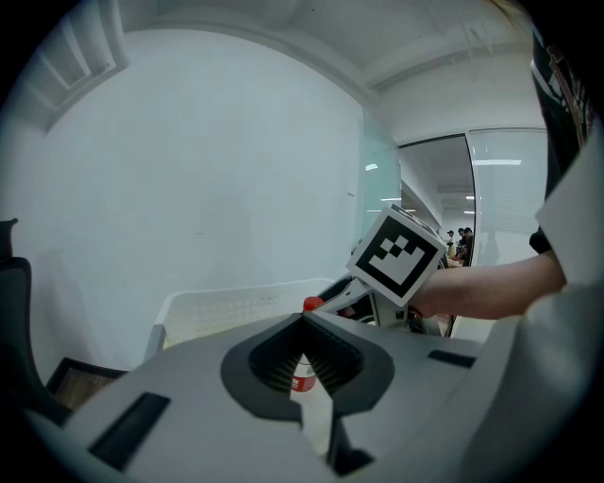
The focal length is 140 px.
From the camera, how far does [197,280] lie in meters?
0.61

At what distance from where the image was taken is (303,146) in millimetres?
841

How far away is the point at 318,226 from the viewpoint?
3.224 feet

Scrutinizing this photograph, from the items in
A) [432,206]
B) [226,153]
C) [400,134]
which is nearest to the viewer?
[226,153]

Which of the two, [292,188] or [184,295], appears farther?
[292,188]

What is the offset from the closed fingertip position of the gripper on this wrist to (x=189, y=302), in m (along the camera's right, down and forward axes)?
(-0.201, 0.051, 0.086)

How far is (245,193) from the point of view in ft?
2.29

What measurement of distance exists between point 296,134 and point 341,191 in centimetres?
52.8

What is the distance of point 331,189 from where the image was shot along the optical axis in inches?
39.82

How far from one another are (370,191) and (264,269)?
1.10 meters

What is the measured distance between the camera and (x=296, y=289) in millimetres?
324

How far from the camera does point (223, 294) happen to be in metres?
0.23

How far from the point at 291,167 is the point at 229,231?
523mm

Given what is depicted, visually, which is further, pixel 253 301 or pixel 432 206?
pixel 432 206

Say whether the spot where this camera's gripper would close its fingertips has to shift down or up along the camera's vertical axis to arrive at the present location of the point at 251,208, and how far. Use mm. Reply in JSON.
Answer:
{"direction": "up", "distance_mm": 231}

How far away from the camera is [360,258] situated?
4.55 inches

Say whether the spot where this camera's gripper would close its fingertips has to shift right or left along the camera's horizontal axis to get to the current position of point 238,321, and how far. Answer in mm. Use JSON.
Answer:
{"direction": "left", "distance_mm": 136}

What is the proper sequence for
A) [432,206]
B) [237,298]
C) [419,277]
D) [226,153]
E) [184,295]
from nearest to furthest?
[419,277], [184,295], [237,298], [226,153], [432,206]

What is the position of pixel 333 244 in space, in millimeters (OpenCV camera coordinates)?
(242, 27, 1086)

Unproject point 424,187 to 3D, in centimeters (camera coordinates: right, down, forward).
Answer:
(288.8, -128.7, 265.5)

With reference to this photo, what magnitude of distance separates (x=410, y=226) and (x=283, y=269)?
823 mm

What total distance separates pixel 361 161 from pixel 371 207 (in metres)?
0.43

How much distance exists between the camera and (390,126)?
152.4cm

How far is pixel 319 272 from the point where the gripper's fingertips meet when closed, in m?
0.95

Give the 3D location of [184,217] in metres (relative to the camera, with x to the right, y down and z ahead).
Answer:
(-0.548, -0.112, 0.550)

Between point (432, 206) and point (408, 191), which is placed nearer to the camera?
point (408, 191)

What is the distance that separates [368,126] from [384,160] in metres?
0.39
